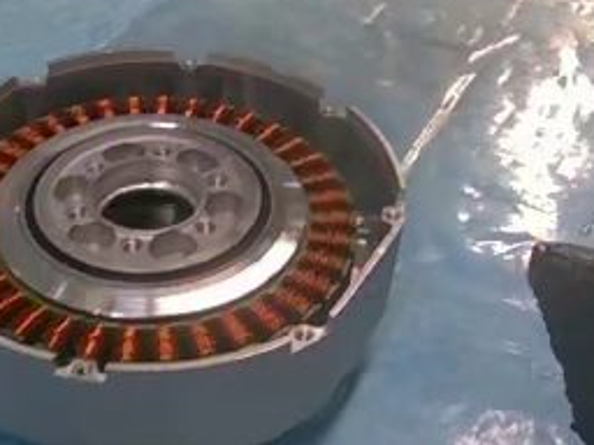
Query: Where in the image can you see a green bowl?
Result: not in frame
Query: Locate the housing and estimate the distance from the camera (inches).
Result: column 161, row 246, 6.4 inches
